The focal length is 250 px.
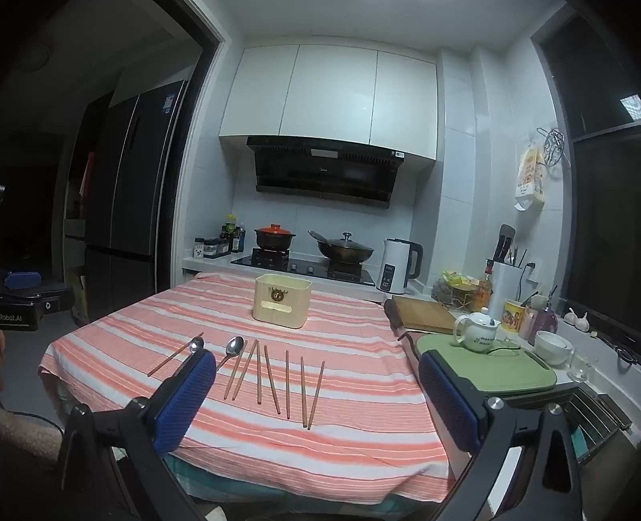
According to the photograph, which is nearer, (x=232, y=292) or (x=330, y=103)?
(x=232, y=292)

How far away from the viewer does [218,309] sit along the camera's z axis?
0.759 metres

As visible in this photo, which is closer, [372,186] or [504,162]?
[504,162]

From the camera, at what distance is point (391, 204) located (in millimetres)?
1564

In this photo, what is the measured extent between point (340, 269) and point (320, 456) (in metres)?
1.123

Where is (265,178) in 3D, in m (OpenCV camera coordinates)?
(-0.327, -0.636, 1.488)

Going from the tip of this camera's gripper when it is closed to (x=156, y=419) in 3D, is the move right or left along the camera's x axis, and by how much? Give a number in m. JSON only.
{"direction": "left", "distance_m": 0.055}

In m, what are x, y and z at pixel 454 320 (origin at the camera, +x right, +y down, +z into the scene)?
(0.472, 0.150, 0.737)

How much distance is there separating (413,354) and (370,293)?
0.571m

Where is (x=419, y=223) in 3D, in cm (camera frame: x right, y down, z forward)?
(63.7, -32.9, 139.8)

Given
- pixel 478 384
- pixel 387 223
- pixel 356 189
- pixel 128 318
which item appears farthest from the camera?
pixel 387 223

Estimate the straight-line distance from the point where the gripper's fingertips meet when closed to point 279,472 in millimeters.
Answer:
255

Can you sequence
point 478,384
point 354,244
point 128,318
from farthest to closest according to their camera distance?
1. point 354,244
2. point 128,318
3. point 478,384

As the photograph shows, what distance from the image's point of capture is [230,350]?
0.524m

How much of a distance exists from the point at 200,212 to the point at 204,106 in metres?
0.609

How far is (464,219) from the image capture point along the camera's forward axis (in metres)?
1.064

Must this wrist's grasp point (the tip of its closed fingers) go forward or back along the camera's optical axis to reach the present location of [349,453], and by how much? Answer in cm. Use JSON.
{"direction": "forward", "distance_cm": 16.3}

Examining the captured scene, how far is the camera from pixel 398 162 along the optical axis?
1206 millimetres

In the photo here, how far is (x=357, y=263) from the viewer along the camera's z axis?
4.369 ft

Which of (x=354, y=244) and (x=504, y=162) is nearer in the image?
(x=504, y=162)

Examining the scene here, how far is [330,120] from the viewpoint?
1151 mm

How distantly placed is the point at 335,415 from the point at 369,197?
1.356 meters

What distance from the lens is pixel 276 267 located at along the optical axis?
50.69 inches

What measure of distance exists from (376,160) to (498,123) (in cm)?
74.6

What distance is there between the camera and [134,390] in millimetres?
315

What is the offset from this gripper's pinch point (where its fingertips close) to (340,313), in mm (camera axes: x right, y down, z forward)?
(90, 100, 776)

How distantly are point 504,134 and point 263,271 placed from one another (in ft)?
4.628
